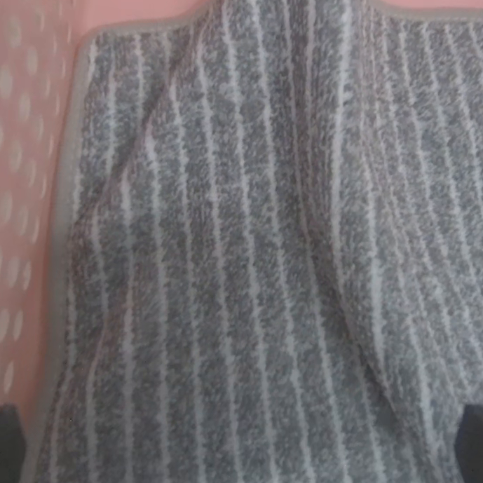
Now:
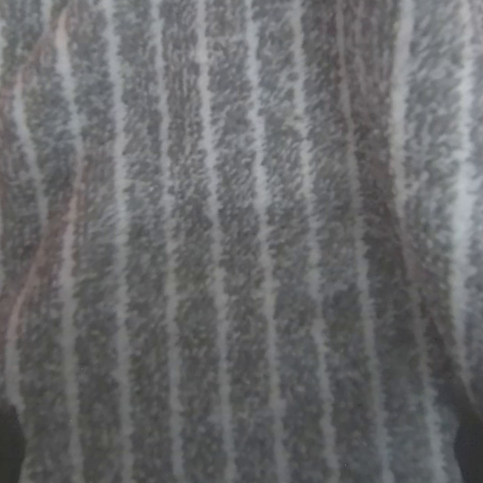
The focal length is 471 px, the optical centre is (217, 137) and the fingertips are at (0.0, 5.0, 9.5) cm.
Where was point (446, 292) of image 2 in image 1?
[371, 337]
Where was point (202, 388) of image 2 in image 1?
[218, 424]
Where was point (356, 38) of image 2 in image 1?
[309, 187]
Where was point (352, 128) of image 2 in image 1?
[309, 240]
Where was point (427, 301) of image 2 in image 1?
[363, 349]
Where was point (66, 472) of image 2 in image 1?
out of view
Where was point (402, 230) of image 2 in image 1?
[343, 303]
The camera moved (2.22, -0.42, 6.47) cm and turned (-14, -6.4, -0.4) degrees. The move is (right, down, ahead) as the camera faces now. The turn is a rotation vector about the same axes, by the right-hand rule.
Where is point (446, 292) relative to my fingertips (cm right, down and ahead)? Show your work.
In image 1: (371, 337)
Lens distortion: small, but non-square pixels can throw off triangulation
Depth ≈ 9.6 cm
Right of the camera ≈ 4.6 cm
Down from the camera ≈ 2.9 cm
From the fingertips = (right, down, depth) - fingertips = (4.6, 2.9, 9.6) - (0.0, 5.0, 9.5) = (4.6, -2.1, 0.1) cm
Is that point where the fingertips would close? no
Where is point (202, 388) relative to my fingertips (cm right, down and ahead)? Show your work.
In image 1: (218, 424)
Lens distortion: small, but non-square pixels can throw off triangulation
Depth ≈ 11.0 cm
Right of the camera ≈ -0.4 cm
Down from the camera ≈ 5.5 cm
From the fingertips = (right, down, depth) - fingertips = (-0.4, 5.5, 11.0) - (0.0, 5.0, 9.5) = (-0.4, 0.5, 1.5) cm
Is that point where the fingertips would close? maybe
